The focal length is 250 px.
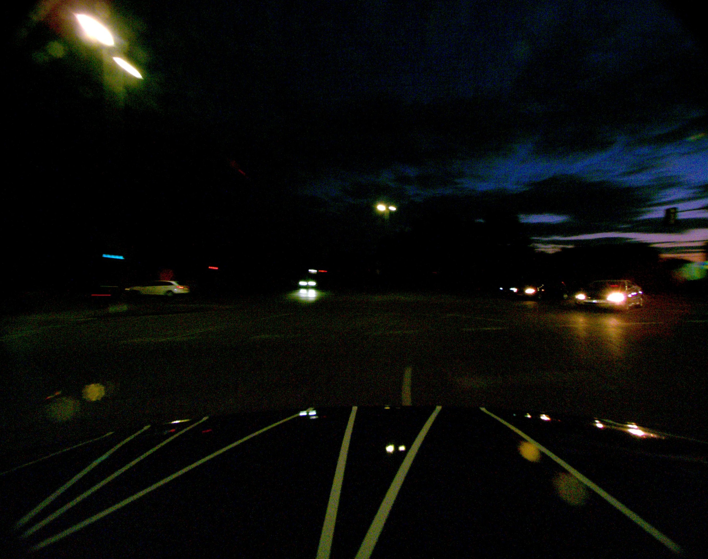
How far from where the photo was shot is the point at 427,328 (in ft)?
27.4

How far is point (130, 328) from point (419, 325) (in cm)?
990

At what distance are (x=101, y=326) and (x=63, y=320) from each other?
2.60 meters

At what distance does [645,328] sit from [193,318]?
16.5 meters

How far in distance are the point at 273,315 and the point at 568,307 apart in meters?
16.0

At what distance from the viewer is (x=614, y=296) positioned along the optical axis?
11785 mm

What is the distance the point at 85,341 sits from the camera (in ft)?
21.9

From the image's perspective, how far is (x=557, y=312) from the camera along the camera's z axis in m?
12.0

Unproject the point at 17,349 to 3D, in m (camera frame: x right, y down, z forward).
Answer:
(-8.07, 1.60, 5.94)

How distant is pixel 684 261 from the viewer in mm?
43122

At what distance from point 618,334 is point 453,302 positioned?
32.8 ft

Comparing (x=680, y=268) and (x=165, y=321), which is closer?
(x=165, y=321)

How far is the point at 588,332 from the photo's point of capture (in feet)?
25.7

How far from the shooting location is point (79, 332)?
7836 mm

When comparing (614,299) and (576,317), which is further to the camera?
(614,299)

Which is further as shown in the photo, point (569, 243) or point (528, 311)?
point (569, 243)

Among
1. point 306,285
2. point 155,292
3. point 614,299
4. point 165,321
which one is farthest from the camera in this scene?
point 306,285

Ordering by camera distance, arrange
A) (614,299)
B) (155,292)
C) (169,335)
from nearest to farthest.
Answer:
(169,335)
(614,299)
(155,292)

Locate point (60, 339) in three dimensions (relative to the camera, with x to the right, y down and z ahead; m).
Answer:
(-8.07, 1.58, 6.80)

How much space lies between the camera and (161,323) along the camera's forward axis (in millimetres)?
9339

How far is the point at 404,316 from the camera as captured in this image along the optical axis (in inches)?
436

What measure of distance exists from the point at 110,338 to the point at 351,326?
22.9 ft

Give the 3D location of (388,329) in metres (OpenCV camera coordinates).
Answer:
(1.10, 1.57, 8.32)
